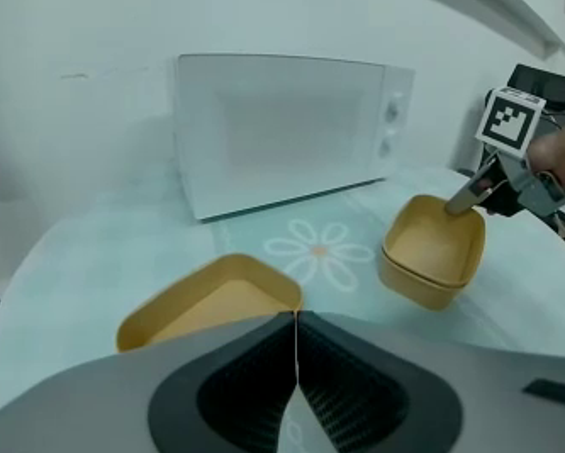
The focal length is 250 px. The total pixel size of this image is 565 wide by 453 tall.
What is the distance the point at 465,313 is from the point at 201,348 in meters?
0.325

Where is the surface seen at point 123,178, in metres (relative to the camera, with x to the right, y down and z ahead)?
(-0.477, -0.130, 0.687)

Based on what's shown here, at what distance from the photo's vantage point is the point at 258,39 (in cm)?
59.9

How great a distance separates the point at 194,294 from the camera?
0.275m

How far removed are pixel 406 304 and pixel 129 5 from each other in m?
0.844

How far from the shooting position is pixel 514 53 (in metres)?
0.957

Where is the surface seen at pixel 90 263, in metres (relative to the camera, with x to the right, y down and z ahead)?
(-0.272, 0.060, 0.322)

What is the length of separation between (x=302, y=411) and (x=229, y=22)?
797 millimetres

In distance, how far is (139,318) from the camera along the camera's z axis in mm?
226

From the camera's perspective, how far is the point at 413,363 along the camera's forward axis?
6.9 centimetres

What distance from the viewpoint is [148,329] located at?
0.771 ft

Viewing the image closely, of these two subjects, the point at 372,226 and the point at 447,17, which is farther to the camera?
the point at 447,17

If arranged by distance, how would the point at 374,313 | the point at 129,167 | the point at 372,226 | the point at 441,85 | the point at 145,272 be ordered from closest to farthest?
1. the point at 374,313
2. the point at 145,272
3. the point at 372,226
4. the point at 129,167
5. the point at 441,85

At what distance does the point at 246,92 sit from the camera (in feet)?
1.042

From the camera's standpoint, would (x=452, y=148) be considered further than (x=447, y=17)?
Yes

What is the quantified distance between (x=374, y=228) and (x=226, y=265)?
255mm

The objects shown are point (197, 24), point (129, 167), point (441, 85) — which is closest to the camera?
point (197, 24)

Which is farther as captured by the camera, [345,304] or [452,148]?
[452,148]

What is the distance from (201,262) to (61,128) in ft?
2.015

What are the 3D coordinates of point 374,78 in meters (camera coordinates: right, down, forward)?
(0.165, -0.261, 0.394)

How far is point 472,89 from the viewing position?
98.0 cm

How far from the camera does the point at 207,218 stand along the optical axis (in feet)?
1.408

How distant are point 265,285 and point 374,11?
90.7 centimetres
